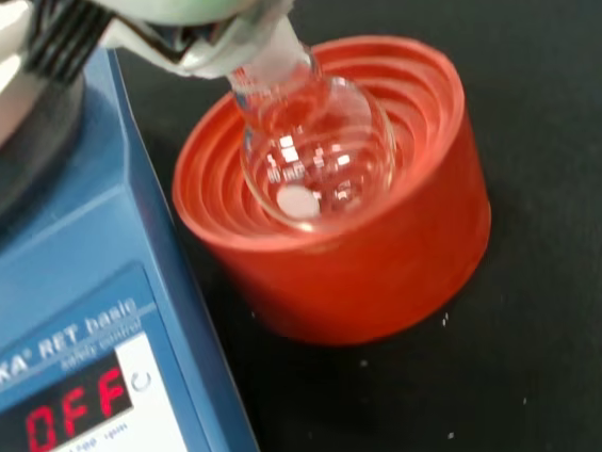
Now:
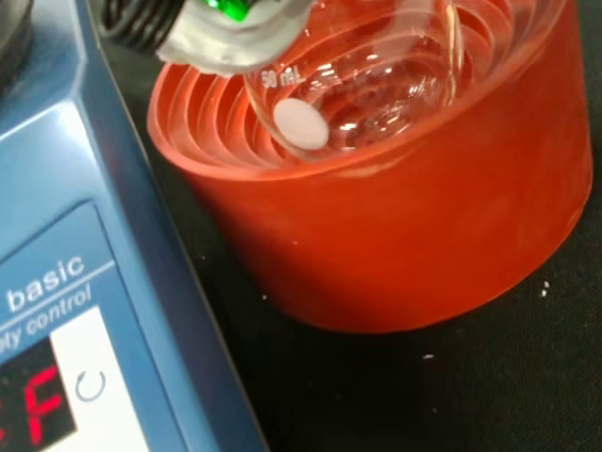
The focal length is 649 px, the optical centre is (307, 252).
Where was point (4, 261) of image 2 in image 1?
[83, 299]
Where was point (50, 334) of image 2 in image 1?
[115, 348]
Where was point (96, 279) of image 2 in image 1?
[143, 314]
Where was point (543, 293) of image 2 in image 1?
[444, 322]
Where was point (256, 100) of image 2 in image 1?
[249, 180]
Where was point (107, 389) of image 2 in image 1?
[151, 384]
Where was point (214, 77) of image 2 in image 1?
[219, 155]
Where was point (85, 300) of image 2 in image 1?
[137, 327]
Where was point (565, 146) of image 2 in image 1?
[457, 224]
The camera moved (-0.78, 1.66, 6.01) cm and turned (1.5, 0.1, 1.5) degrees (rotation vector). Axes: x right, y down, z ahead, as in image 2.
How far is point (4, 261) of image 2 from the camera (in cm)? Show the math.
In image 1: (83, 299)
Lens distortion: small
With the camera's turn undone = (83, 299) rotated by (-1.5, -0.1, -1.5) degrees = (83, 322)
Parallax in x = 83 − 4 = 79 px
Pixels from centre = 83 − 307 = -224 px
Depth = (focal length × move right − pixels from centre × move ahead) / parallax = (649 × (-0.78) − (-224) × 6.01) / 79 = (-506.22 − (-1346.24)) / 79 = 840.02 / 79 = 10.6 cm
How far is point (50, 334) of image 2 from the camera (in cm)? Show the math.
In image 1: (115, 348)
Lens distortion: small
With the camera's turn undone = (115, 348) rotated by (-1.5, -0.1, -1.5) degrees = (116, 371)
Parallax in x = 116 − 50 = 66 px
Pixels from centre = 116 − 307 = -191 px
Depth = (focal length × move right − pixels from centre × move ahead) / parallax = (649 × (-0.78) − (-191) × 6.01) / 66 = (-506.22 − (-1147.91)) / 66 = 641.69 / 66 = 9.7 cm
